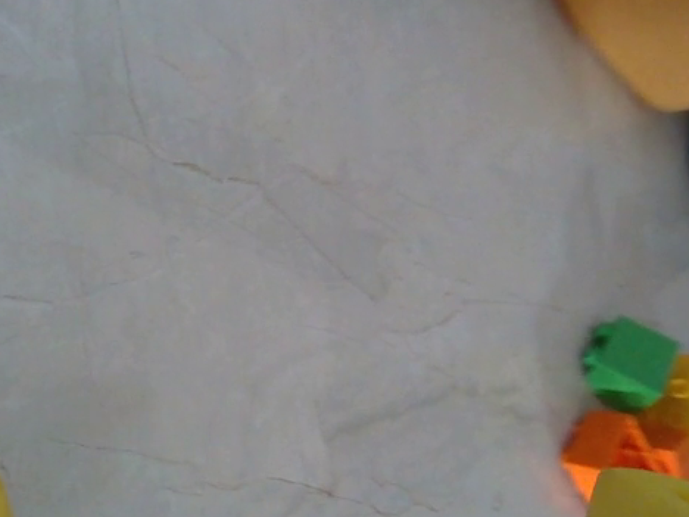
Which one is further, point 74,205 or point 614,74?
point 614,74

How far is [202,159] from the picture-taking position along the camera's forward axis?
168mm

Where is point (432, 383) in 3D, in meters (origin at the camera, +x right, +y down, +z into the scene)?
(0.033, 0.047, 0.221)

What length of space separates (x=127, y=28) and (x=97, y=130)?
3.1cm

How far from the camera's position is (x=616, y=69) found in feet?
1.050

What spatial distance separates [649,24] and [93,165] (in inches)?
10.11

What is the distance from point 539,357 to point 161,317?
0.178 meters

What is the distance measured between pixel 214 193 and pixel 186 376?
0.054 meters

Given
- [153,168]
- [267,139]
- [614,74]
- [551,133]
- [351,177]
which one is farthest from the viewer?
[614,74]

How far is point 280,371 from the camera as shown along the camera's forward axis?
17.9 centimetres

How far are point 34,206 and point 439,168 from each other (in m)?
0.150

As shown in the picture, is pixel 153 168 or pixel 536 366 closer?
pixel 153 168

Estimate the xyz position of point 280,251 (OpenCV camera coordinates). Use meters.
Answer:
(-0.020, -0.002, 0.183)

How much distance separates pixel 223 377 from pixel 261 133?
77 millimetres

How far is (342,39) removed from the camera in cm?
20.7

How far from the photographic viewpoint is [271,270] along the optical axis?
0.180 m

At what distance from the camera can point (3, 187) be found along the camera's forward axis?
0.438 feet

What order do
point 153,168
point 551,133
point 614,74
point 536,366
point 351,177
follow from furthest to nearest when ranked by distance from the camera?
1. point 614,74
2. point 551,133
3. point 536,366
4. point 351,177
5. point 153,168

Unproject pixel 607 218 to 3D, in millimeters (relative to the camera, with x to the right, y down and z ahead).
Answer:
(135, -20, 311)

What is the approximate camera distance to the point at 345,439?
0.630 feet

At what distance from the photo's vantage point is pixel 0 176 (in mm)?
133

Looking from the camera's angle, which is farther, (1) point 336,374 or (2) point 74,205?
(1) point 336,374

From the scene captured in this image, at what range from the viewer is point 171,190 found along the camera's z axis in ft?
0.529
